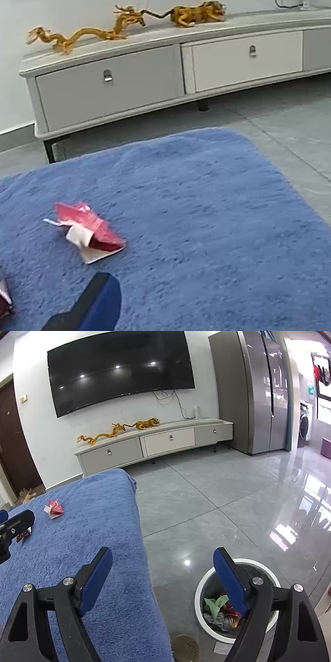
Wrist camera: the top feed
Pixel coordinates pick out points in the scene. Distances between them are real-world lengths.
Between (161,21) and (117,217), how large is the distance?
4.514 feet

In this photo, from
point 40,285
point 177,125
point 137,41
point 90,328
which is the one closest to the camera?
point 90,328

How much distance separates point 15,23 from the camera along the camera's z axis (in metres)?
1.436

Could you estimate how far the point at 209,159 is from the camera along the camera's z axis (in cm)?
42.5

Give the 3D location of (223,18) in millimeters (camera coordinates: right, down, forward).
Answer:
(244, -667, 1568)

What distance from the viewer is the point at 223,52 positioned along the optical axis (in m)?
1.507

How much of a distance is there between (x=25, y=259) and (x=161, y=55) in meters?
1.223

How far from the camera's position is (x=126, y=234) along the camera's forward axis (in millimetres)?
341

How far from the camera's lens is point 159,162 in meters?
0.437

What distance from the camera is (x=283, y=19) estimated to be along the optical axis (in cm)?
157.8

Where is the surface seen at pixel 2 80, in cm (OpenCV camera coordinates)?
(-74.5, -37.7, 152.9)

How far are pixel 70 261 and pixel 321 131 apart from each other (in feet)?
4.381

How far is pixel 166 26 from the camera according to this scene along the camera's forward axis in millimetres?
1554

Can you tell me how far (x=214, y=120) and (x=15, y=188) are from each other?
4.193 feet

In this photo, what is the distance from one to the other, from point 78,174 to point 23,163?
121.9 centimetres

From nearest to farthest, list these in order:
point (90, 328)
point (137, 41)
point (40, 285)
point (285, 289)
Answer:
point (90, 328), point (285, 289), point (40, 285), point (137, 41)

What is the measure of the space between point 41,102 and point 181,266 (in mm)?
1217

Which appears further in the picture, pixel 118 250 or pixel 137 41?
pixel 137 41

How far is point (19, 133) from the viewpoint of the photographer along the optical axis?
65.22 inches

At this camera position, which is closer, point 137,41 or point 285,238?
point 285,238

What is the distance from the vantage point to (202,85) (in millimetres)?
1552

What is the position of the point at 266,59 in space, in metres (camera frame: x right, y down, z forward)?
(0.443, -0.483, 1.577)

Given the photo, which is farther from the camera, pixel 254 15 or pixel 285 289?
pixel 254 15
